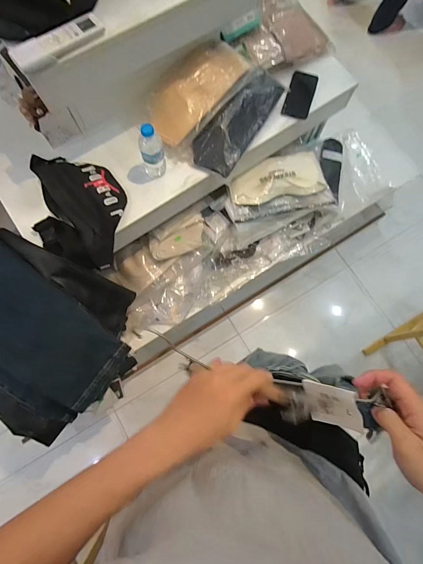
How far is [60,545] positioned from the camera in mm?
322

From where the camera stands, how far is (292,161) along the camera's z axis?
1.073 m

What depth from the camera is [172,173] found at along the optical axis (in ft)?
3.001

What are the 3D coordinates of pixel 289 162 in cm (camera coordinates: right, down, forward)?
(25.9, -39.5, 107.3)

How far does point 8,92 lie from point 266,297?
3.709ft

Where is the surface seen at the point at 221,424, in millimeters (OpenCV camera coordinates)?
(11, 156, 356)

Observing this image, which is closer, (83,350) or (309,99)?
(83,350)

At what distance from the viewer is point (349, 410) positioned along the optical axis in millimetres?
367

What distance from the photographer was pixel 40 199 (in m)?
0.886

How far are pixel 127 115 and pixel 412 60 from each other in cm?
169.5

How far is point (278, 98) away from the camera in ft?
3.121

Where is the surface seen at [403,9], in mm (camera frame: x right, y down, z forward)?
(1005, -1424, 1703)

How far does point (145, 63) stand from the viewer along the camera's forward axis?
2.813ft

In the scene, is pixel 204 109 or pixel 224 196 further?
pixel 224 196

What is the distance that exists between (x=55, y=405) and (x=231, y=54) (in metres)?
1.050

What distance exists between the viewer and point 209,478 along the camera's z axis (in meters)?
0.374

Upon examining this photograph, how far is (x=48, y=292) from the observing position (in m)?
0.825

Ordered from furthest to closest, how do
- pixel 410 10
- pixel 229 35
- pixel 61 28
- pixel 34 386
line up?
pixel 410 10
pixel 229 35
pixel 34 386
pixel 61 28

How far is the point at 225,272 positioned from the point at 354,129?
85.9 centimetres

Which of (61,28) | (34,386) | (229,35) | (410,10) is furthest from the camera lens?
(410,10)

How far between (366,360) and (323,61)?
44.10 inches

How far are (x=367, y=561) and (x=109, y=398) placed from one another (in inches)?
34.17

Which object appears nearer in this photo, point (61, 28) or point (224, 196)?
point (61, 28)
